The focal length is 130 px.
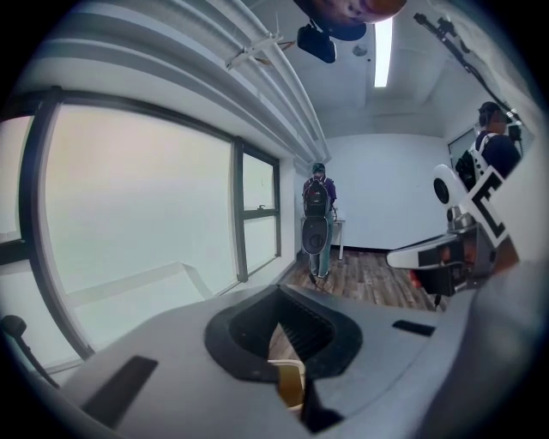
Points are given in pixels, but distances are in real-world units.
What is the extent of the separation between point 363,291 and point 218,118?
7.823 ft

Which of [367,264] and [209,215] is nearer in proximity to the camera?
[209,215]

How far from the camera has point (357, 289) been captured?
132.6cm

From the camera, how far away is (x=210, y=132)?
1048 millimetres

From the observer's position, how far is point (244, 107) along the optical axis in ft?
3.267

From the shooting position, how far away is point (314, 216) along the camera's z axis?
5.172 ft

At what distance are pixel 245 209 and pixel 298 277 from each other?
118.2 centimetres

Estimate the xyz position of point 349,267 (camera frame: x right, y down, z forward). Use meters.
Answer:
(1.234, 0.767, 1.902)

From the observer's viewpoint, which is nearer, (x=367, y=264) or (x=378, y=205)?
(x=367, y=264)

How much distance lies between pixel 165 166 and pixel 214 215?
624 mm

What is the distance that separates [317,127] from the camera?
143.9 cm

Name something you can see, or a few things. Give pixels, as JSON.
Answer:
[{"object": "bin", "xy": [290, 382]}]

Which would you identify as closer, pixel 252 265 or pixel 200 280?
pixel 200 280

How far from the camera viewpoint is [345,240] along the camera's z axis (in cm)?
262.7

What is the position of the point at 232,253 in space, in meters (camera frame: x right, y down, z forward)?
(-0.497, 0.378, 1.435)

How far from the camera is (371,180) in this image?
2208mm

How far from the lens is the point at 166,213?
0.827 meters

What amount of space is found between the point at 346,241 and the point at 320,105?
122.81 inches
